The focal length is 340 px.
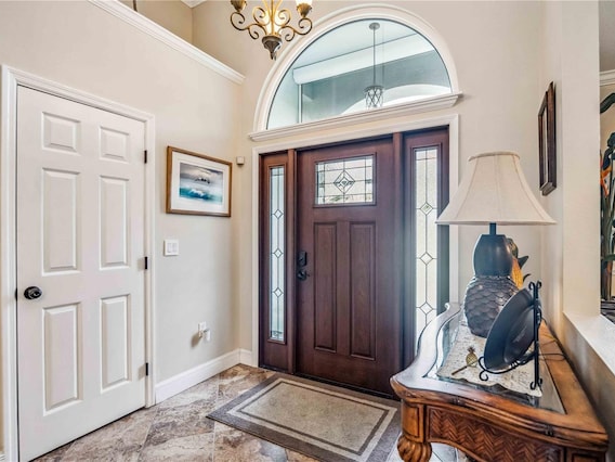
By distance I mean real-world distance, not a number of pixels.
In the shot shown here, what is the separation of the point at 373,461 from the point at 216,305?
1.79 m

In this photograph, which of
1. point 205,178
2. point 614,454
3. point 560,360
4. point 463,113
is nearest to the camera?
point 614,454

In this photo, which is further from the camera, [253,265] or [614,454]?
[253,265]

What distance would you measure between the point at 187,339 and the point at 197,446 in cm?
93

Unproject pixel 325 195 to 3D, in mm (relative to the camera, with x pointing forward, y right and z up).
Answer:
(2889, 157, 303)

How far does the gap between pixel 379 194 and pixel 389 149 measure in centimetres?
36

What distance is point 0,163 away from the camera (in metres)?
1.80

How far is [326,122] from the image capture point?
2.76 metres

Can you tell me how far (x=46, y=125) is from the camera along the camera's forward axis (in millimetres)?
1977

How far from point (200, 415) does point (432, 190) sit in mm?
2276

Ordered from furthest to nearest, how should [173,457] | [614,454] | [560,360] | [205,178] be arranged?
1. [205,178]
2. [173,457]
3. [560,360]
4. [614,454]

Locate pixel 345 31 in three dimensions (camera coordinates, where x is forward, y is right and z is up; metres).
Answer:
(2.79, 0.32, 1.66)

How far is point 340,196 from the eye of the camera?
2.82 metres

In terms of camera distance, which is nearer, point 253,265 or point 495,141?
point 495,141

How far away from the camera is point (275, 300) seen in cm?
313

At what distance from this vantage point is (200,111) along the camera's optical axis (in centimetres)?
291

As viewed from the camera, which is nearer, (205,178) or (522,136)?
(522,136)

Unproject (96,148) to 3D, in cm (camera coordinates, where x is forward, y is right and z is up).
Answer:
(220, -134, 53)

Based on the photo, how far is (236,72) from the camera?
3198 millimetres

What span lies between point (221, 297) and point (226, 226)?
2.15 feet

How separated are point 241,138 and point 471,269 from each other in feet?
7.60

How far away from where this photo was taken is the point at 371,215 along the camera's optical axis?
2.64 m

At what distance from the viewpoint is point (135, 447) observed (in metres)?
2.01
